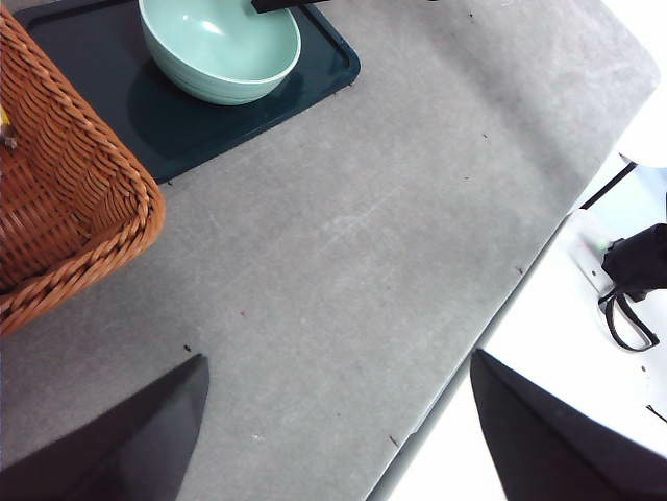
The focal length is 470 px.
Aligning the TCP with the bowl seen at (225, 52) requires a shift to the left.
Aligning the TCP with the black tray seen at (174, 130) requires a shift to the left.
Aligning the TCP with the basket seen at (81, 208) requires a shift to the left.
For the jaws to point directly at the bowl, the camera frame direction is up.
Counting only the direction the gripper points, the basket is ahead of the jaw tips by eighteen centimetres.
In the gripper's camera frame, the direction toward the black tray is up.
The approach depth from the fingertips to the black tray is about twenty-seven centimetres.
